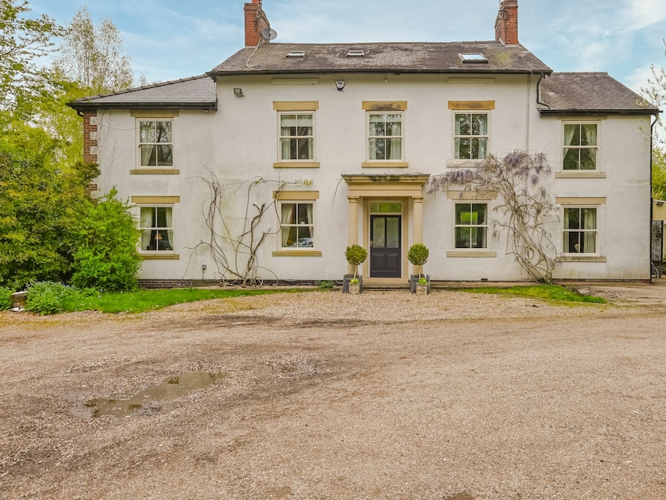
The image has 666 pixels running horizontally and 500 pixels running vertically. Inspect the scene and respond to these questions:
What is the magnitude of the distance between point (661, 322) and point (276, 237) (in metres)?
11.8

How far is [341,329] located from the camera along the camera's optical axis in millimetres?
9919

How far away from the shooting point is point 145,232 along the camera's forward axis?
17710mm

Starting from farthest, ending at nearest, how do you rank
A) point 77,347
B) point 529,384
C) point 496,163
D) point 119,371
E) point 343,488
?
1. point 496,163
2. point 77,347
3. point 119,371
4. point 529,384
5. point 343,488

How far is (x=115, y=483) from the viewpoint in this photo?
12.8 feet

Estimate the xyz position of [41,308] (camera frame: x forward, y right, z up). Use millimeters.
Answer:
(12004, -6595, -1331)

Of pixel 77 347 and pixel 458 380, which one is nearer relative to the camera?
pixel 458 380

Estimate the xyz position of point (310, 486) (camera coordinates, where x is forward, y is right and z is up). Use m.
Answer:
(3.68, -0.15, -1.74)

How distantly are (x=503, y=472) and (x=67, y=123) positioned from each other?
30122 mm

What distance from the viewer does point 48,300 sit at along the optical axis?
12101 mm

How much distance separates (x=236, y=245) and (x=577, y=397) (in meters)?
13.6

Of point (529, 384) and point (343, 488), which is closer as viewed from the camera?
point (343, 488)

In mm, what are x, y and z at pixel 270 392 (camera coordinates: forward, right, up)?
(5903, -710, -1676)

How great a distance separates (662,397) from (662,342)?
3.22m

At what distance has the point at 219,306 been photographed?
1296 cm

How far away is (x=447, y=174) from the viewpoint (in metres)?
16.3

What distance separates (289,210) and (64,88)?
7.94 meters

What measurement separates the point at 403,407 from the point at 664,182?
37503 millimetres

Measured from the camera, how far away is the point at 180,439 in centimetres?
466

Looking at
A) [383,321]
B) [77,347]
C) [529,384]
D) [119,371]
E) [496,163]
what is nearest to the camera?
[529,384]

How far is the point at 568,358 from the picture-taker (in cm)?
689

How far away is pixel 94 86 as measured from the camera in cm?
2860

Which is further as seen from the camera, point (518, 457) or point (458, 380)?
point (458, 380)
